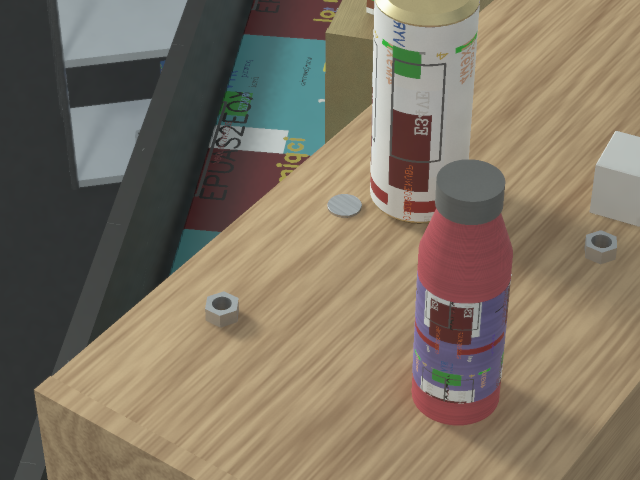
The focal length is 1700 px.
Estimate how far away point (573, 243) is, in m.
0.91
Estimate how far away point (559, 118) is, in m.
1.00
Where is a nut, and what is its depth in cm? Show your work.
Location: (598, 242)
Edge pixels: (585, 247), (616, 247)
Size in pixels = 616 − 585 = 31 px
Physical size ≈ 1.6 cm
Depth = focal length × physical size / size in pixels = 1700 × 1.6 / 31 = 87.7 cm
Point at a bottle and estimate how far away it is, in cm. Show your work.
Location: (462, 296)
Edge pixels: (416, 289), (508, 294)
Size in pixels = √((508 − 416)² + (294 − 289)²) = 92 px
Physical size ≈ 4.2 cm
Depth = focal length × physical size / size in pixels = 1700 × 4.2 / 92 = 77.6 cm
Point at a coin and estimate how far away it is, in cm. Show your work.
Location: (344, 206)
Edge pixels: (327, 206), (361, 206)
Size in pixels = 361 − 327 = 34 px
Physical size ≈ 1.9 cm
Depth = focal length × physical size / size in pixels = 1700 × 1.9 / 34 = 95.0 cm
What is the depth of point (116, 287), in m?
1.48
